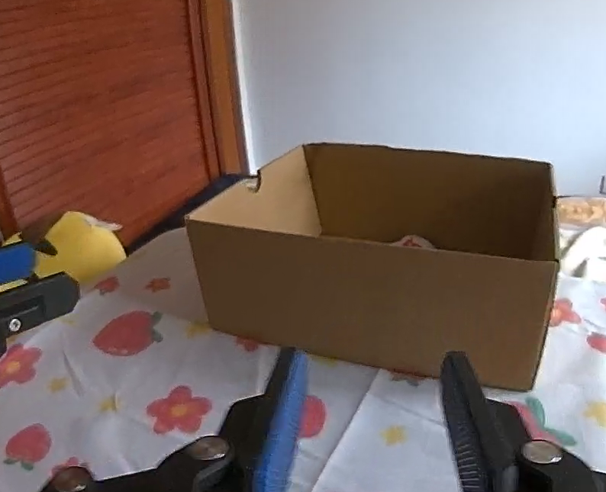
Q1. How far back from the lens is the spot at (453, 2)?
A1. Around 66.9 in

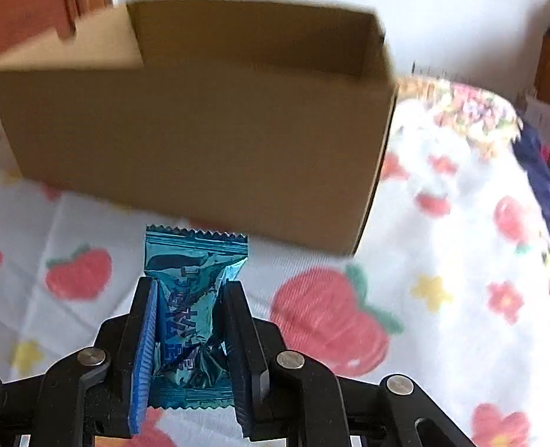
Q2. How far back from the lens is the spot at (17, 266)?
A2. Around 8.2 in

